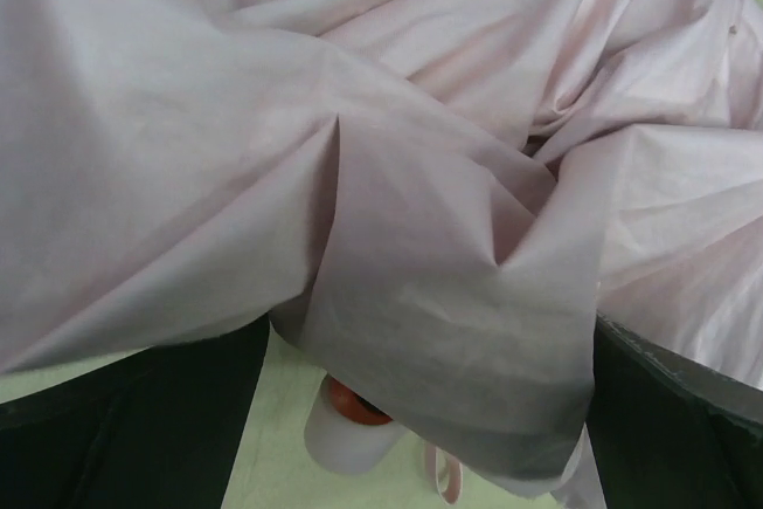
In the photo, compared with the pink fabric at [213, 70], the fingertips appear lower.
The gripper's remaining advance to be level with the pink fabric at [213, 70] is 1.7 cm.
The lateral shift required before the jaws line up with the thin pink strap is 1.0 cm to the right.
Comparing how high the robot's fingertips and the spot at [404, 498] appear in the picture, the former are higher.
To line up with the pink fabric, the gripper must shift left.
